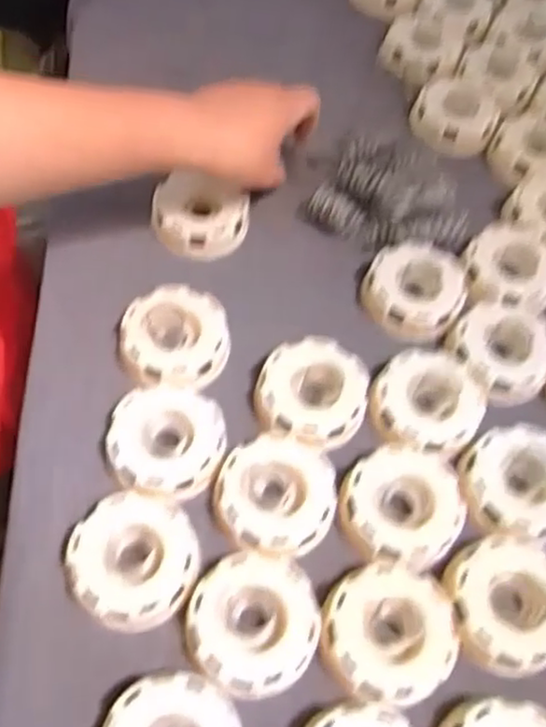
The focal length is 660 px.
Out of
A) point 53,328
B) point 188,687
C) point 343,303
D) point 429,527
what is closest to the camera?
point 188,687

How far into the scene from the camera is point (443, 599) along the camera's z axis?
344 mm

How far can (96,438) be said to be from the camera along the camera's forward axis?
385 millimetres

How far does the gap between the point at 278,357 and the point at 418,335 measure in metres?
0.10

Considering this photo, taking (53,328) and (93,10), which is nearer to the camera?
(53,328)

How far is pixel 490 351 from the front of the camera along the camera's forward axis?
431mm

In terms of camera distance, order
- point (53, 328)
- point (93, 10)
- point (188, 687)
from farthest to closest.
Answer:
point (93, 10)
point (53, 328)
point (188, 687)

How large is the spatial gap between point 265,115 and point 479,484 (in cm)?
25.6

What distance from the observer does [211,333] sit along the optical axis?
409 mm

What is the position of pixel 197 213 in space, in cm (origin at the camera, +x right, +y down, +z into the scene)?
(-5.3, -10.4, 46.4)

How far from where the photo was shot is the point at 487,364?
423mm

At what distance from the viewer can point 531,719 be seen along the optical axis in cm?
32.1

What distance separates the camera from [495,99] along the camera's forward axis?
559mm

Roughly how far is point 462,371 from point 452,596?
0.14 metres

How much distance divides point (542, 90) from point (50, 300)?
0.44 metres

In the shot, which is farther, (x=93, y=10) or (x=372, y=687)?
(x=93, y=10)

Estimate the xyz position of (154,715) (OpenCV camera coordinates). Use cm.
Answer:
(-5.5, 16.2, 30.0)

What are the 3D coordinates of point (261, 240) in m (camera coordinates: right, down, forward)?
(-0.009, -0.091, 0.493)

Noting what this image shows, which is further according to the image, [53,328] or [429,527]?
[53,328]

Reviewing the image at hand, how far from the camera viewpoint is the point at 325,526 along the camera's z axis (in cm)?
35.8

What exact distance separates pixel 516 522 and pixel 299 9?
1.610 ft

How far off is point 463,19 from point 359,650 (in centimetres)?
54.5

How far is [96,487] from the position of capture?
1.225ft
